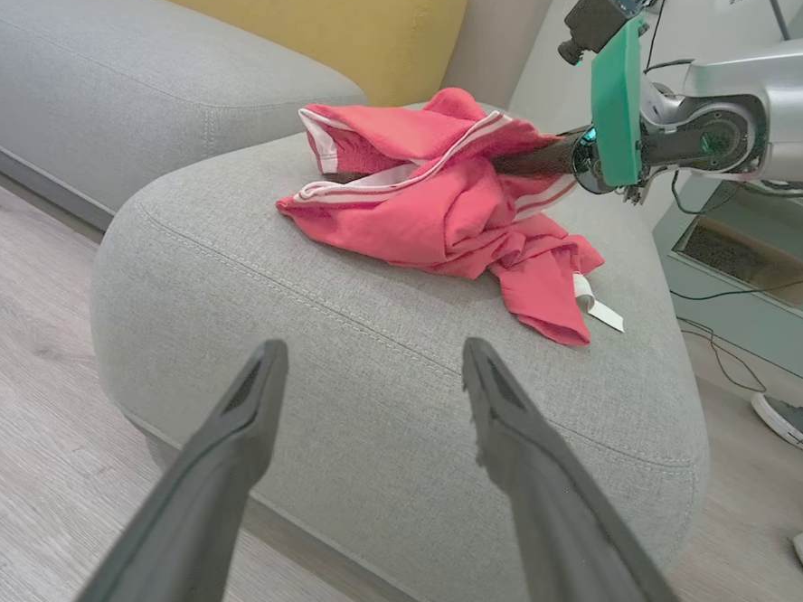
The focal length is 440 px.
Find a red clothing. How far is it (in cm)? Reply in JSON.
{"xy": [434, 204], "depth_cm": 31.9}
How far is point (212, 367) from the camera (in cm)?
36.3
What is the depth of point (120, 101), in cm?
62.6
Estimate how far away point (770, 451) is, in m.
0.901
